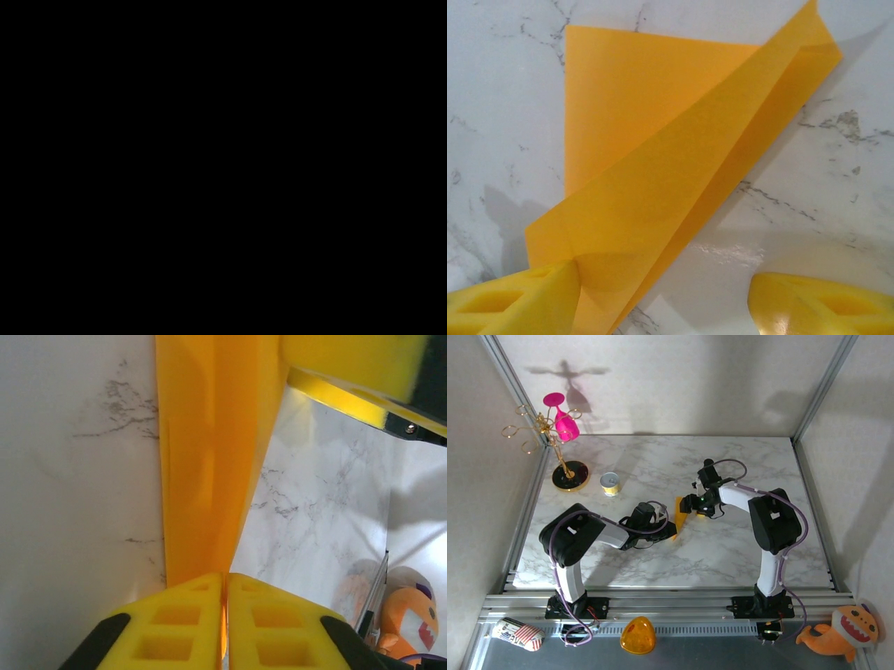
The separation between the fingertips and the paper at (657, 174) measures 3.7 centimetres.
